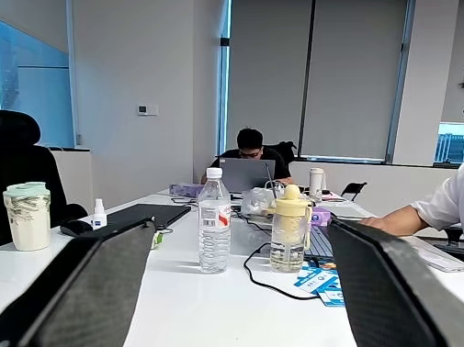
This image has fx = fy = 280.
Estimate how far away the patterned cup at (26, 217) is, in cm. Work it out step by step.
Actual span ≈ 16.7 cm
Opposite edges: (26, 183), (26, 251)
Apparent span = 251 - 183 = 68 px
Depth = focal length · actual span / apparent span = 280 · 16.7 / 68 = 68.8 cm
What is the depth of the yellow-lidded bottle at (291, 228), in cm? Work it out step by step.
Actual span ≈ 8.6 cm
Opposite edges: (272, 226), (307, 231)
Apparent span = √((307 - 272)² + (231 - 226)²) = 35 px
Depth = focal length · actual span / apparent span = 280 · 8.6 / 35 = 68.8 cm
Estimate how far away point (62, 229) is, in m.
0.840
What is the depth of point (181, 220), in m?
1.076
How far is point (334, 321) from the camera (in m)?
0.462
